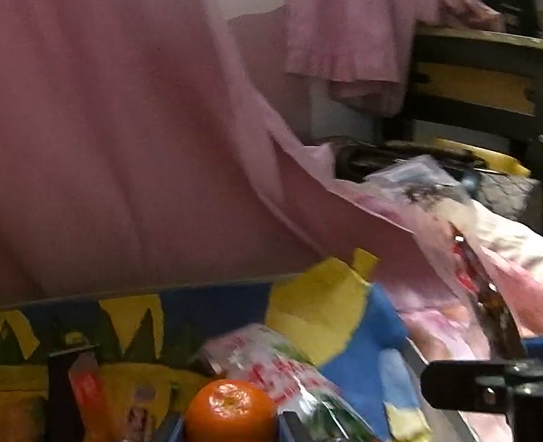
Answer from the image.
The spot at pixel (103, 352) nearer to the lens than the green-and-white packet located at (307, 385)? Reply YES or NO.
NO

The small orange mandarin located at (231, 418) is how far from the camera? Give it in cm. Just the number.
13.1

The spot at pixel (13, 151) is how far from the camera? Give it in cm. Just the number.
31.2

